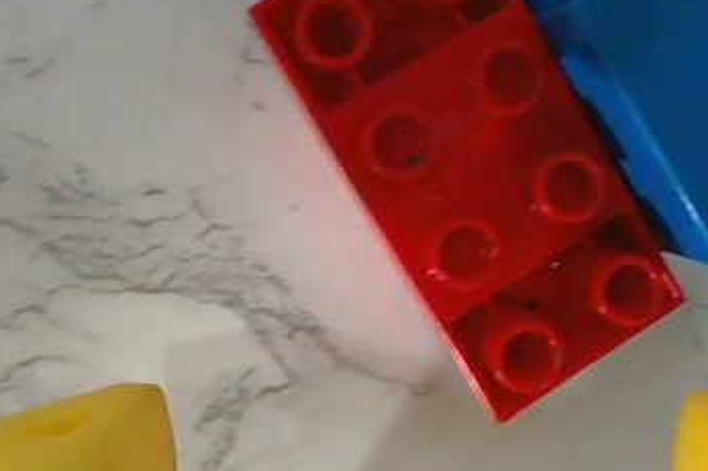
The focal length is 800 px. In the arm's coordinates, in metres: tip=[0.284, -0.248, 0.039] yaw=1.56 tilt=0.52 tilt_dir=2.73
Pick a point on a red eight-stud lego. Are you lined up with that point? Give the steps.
Red eight-stud lego: pixel (470, 184)
Spot straight below the gripper: (385, 365)
Offset right in the image: about 0.007 m
Offset up in the image: about 0.029 m
Image right, in the arm's axes = (cos(yaw), sin(yaw)) = (cos(1.56), sin(1.56)) = (0.011, 1.000)
Image up, in the arm's axes = (-sin(yaw), cos(yaw)) = (-1.000, 0.011)
Move = offset right * image right + offset up * image up = 0.007 * (0.011, 1.000) + 0.029 * (-1.000, 0.011) = (-0.029, 0.007) m
Target = tip + move = (0.284, -0.248) + (-0.029, 0.007) = (0.255, -0.241) m
Length of the move = sqrt((-0.029)^2 + 0.007^2) = 0.030 m
Lined up (within 0.02 m)? 0.030 >= 0.02, so no
